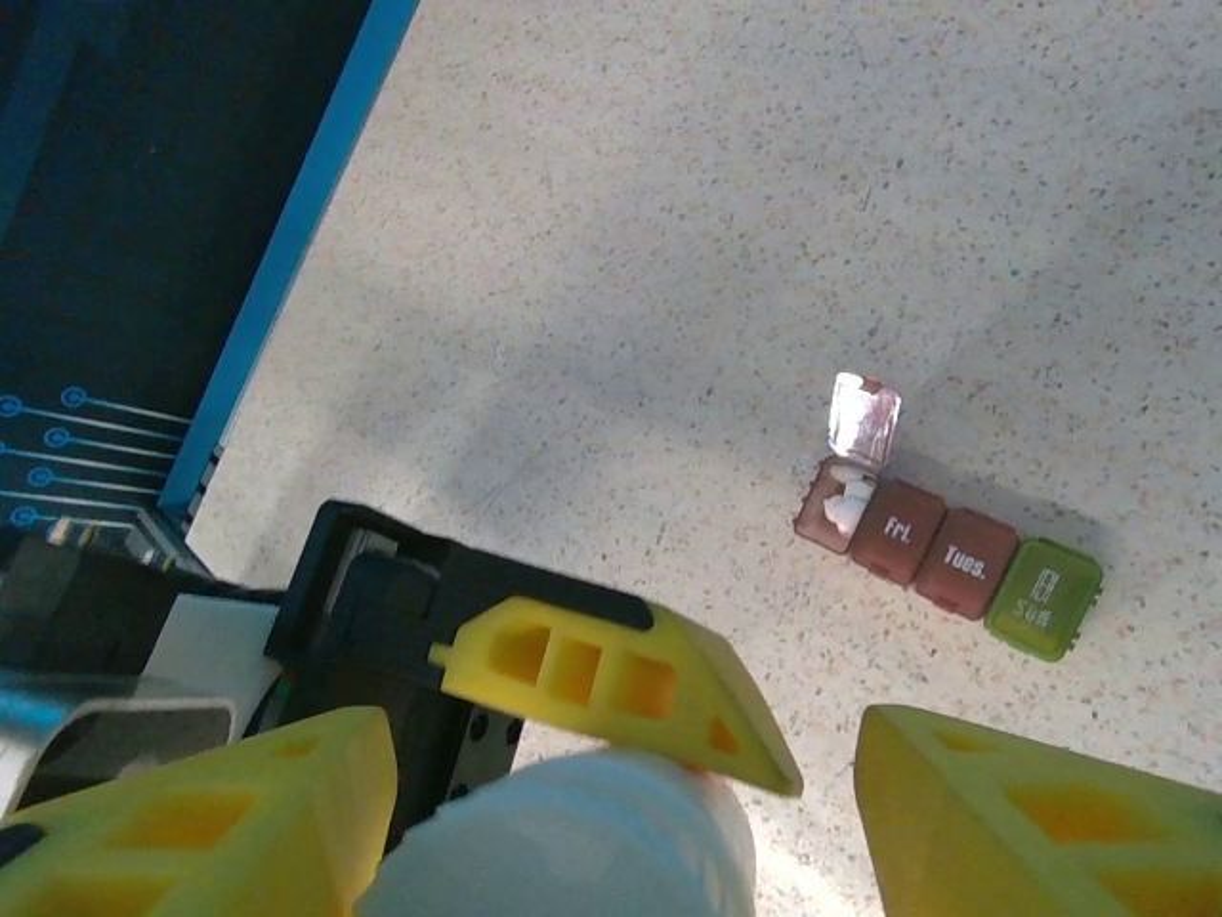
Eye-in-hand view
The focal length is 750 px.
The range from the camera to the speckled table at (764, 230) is 390 mm.
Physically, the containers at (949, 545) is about 40 mm in length.
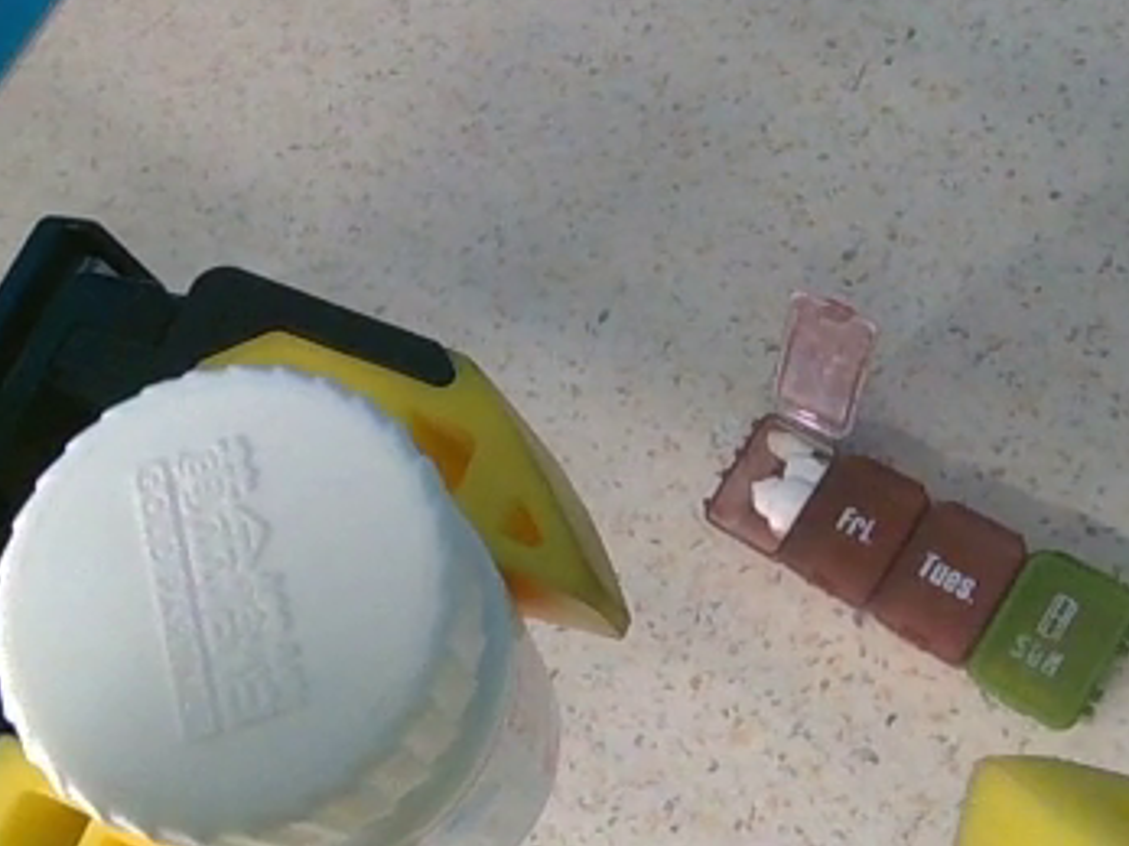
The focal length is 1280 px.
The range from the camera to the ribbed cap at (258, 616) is 103 mm.
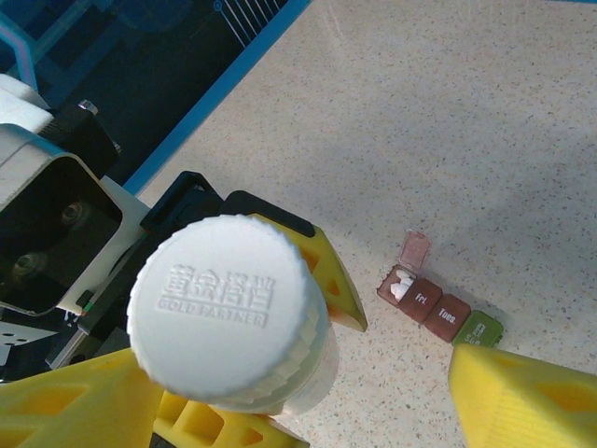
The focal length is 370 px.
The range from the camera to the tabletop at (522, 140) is 402 mm.
